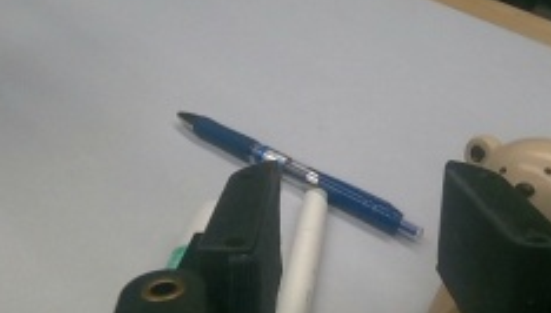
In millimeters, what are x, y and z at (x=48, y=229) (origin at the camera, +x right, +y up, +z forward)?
(-101, -33, 234)

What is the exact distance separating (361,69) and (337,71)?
0.02 meters

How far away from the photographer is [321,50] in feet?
1.22

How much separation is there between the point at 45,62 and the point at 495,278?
1.108 ft

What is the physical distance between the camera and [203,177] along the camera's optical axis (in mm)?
263

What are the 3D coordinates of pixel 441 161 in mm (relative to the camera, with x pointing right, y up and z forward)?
(92, -3, 277)

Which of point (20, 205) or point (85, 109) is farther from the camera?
point (85, 109)

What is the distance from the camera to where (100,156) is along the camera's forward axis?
274mm

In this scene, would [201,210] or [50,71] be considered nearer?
[201,210]

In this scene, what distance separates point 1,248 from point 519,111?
294mm

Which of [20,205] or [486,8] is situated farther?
[486,8]

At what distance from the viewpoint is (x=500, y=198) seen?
80mm

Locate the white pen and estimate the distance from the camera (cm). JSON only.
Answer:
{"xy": [293, 300], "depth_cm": 19.8}

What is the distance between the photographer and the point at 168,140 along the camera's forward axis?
0.29 meters

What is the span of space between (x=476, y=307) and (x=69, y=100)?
28.7cm

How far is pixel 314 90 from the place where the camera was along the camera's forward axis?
32.9cm

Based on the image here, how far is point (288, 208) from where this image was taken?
0.811 feet

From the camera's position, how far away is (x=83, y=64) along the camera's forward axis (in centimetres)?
34.5
